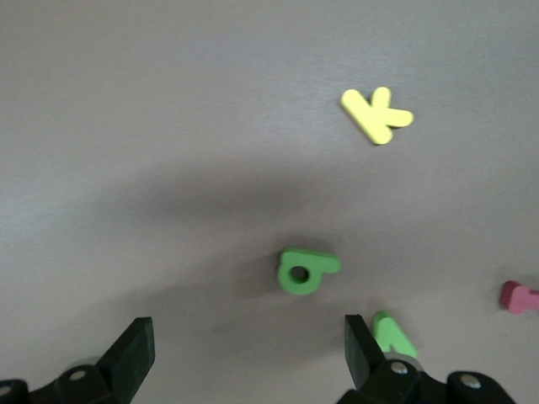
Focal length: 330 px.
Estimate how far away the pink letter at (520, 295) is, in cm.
18.7
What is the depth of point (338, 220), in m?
0.18
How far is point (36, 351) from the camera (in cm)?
20.0
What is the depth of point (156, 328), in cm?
19.5
